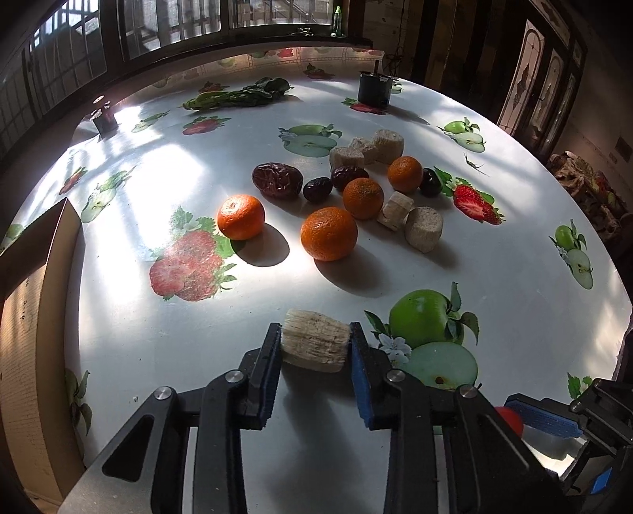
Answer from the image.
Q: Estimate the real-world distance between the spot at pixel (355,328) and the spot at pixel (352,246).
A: about 5.4 cm
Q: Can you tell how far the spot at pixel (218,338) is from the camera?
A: about 12.5 cm
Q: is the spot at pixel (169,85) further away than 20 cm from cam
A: yes
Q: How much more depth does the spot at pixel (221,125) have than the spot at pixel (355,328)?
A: about 17.4 cm
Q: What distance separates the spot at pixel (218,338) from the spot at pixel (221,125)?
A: about 30.0 cm
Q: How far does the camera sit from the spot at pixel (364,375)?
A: about 8.0 cm
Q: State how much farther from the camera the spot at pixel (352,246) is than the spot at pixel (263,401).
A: about 7.8 cm
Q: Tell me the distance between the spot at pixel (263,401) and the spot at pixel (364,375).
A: about 3.7 cm
